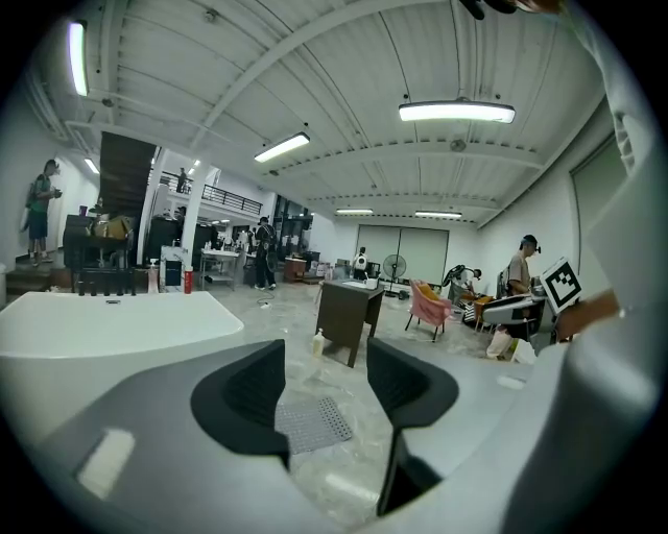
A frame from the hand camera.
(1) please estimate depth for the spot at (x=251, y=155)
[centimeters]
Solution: The depth is 277.1 centimeters.
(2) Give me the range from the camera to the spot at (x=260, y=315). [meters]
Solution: The depth is 2.198 meters.
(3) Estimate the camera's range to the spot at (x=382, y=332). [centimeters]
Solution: About 223.9 centimeters from the camera.
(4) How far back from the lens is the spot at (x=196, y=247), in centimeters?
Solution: 270.0 centimeters or so.
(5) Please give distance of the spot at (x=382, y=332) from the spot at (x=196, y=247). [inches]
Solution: Estimated: 151.9 inches.
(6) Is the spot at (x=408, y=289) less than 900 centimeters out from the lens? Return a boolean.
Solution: true
